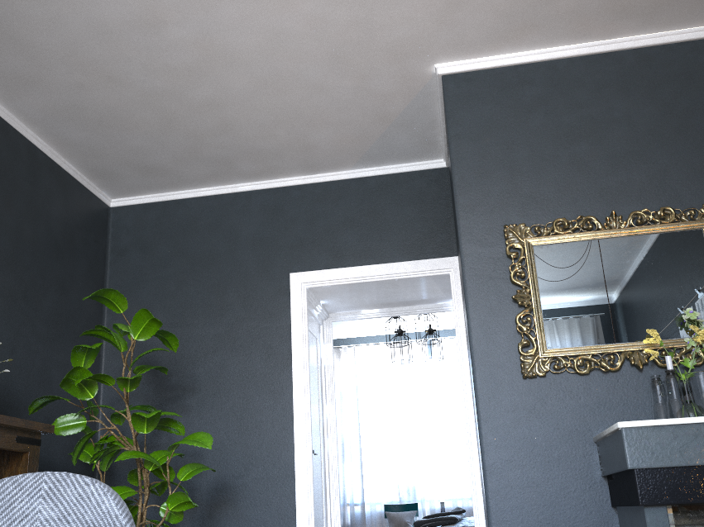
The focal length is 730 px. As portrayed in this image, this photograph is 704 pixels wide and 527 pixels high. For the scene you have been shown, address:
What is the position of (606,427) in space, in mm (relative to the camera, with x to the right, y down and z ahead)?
(1150, 742, 3323)

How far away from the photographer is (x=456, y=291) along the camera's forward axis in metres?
4.77

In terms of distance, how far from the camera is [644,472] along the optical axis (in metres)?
2.70

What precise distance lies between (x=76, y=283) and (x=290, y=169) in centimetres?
163

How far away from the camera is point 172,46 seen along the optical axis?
3.74 meters

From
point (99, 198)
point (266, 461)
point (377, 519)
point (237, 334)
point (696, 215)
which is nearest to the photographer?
point (696, 215)

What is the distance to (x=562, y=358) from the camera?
343 centimetres

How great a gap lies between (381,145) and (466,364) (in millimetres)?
1529

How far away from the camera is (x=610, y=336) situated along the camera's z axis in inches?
135

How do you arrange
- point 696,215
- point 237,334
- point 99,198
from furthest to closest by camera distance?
point 99,198 → point 237,334 → point 696,215

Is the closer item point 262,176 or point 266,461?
point 266,461

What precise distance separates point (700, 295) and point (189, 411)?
315 cm

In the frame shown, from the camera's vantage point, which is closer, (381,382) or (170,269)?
(170,269)

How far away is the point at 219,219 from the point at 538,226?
247 centimetres

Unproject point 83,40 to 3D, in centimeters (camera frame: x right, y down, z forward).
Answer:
(-134, -111, 366)

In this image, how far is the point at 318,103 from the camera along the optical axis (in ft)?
14.2

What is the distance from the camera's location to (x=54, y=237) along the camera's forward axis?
4604 millimetres

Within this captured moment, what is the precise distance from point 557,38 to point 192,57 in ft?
6.27

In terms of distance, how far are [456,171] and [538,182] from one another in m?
0.42

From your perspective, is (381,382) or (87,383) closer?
(87,383)

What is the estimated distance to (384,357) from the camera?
9.34m

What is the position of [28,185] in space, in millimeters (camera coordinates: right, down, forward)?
(-1945, -470, 4381)

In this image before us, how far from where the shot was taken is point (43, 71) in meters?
3.88
